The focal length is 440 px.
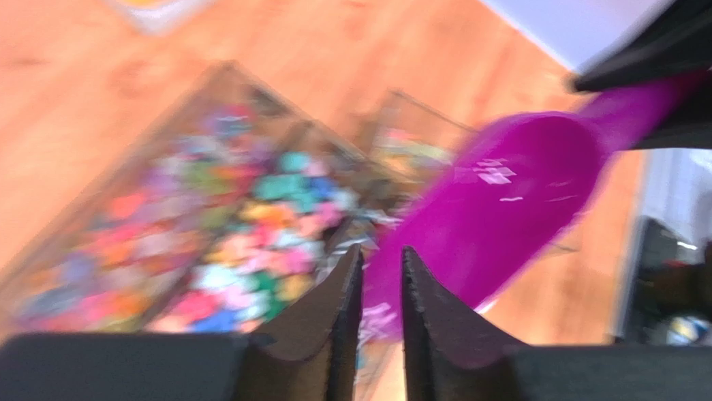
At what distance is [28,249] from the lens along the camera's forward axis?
33.2 centimetres

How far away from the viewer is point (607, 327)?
485mm

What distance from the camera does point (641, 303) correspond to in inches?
19.76

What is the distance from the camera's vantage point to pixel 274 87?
0.437 metres

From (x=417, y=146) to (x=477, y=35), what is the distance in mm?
195

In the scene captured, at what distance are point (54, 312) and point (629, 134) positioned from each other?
0.369m

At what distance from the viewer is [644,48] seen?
0.569ft

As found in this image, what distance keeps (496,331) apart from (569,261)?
0.473 meters

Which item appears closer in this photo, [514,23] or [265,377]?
[265,377]

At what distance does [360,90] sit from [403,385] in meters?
0.294

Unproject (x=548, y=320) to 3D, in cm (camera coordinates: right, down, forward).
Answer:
(20.7, 12.9, 46.2)

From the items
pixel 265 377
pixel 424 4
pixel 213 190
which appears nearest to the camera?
pixel 265 377

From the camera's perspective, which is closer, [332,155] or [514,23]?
[332,155]

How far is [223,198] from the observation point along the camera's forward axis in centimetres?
37.3

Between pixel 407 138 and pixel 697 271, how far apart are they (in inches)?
13.27

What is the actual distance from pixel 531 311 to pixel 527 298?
1.4cm

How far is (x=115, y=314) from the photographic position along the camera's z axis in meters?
0.327

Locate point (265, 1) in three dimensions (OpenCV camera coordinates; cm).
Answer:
(-9.4, -20.7, 46.3)

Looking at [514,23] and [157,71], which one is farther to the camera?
[514,23]

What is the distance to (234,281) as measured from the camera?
35.5 cm

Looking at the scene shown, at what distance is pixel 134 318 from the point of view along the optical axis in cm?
32.6

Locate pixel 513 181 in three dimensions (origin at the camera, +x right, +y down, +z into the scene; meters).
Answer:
(0.069, -0.009, 0.191)

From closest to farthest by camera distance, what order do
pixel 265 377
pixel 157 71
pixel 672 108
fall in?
pixel 265 377 < pixel 672 108 < pixel 157 71
